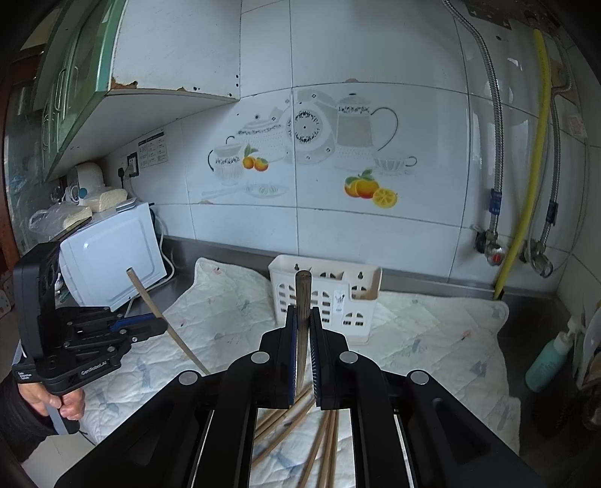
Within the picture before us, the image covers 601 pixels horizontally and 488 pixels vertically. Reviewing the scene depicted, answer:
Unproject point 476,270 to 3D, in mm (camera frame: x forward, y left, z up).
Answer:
(365, -356, -31)

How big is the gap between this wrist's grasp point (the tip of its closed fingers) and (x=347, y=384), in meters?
0.066

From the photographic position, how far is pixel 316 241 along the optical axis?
0.486 metres

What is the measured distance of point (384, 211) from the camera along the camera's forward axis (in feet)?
1.323

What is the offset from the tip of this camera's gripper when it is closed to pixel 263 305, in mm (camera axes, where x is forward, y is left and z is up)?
(401, 87, -80)

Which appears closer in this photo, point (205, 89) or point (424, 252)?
point (205, 89)

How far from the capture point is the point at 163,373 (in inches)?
13.19

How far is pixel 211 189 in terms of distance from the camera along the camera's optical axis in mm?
535

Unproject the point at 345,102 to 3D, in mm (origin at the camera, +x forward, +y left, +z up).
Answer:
(341, -82, 273)

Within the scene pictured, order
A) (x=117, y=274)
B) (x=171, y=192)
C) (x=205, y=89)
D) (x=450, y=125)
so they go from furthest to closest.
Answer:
(x=171, y=192) → (x=117, y=274) → (x=205, y=89) → (x=450, y=125)

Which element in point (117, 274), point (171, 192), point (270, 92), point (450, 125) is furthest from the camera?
point (171, 192)

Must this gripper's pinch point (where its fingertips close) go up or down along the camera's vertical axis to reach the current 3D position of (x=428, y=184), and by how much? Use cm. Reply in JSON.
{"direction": "up", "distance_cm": 16.1}

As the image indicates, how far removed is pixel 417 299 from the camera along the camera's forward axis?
406 mm

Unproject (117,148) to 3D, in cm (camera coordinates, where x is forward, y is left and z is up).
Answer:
(62.0, 71.2, 42.1)

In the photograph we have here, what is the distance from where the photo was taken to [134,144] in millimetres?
588

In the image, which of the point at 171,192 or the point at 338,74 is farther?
the point at 171,192

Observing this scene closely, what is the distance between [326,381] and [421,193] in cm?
39.0

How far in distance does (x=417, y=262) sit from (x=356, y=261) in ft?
0.421

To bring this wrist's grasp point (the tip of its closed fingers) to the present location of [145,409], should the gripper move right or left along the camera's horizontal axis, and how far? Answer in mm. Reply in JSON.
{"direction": "left", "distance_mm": 44}

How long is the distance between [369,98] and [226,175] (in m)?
0.353

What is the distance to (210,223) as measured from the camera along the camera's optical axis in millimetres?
586

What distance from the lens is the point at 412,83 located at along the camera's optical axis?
0.279 metres

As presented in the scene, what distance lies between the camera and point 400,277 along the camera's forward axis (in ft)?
1.403

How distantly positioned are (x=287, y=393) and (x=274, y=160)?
451mm

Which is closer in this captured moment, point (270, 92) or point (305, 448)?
point (305, 448)

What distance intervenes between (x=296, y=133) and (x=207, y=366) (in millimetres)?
468

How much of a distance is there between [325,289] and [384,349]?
0.560 feet
